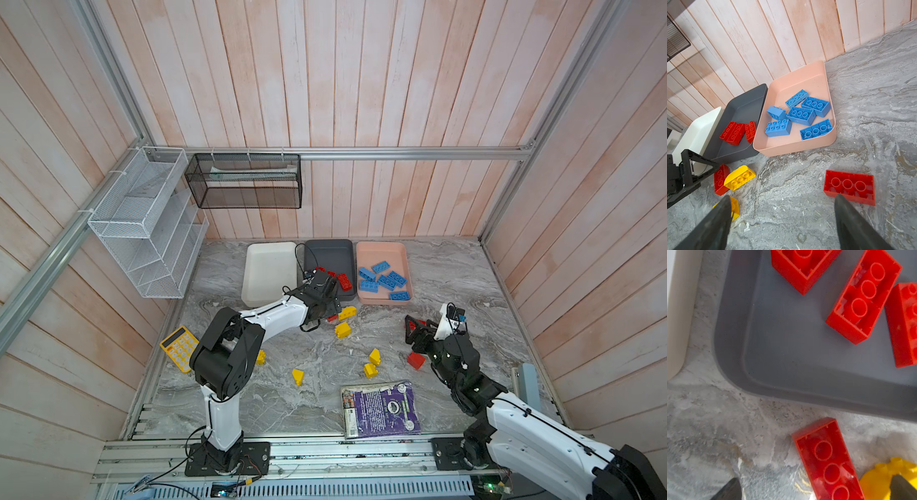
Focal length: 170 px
Input: Aligning with the dark grey tray seen at (x=729, y=337). Lateral correction? Vertical correction? Answer in a sentence.
Output: The horizontal and vertical correction to target the dark grey tray seen at (x=729, y=337) is 5.0 centimeters to the left and 6.8 centimeters up.
Input: Does the hand's line of travel pass the upside-down red brick seen at (x=829, y=474) at a distance of 0.8 centimeters or less?
Output: no
Input: How far does the arm still need to advance before the fingertips are even with the upside-down red brick seen at (x=829, y=474)? Answer in a sentence.
Output: Ignoring sideways offset, the upside-down red brick seen at (x=829, y=474) is ahead of the fingertips along the gripper's axis by 2.1 centimeters.
Input: How much farther forward along the approach axis is the dark grey tray seen at (x=729, y=337) than the fingertips? Answer in a sentence.
Output: The along-axis distance from the fingertips to the dark grey tray seen at (x=729, y=337) works out to 4.2 centimeters.
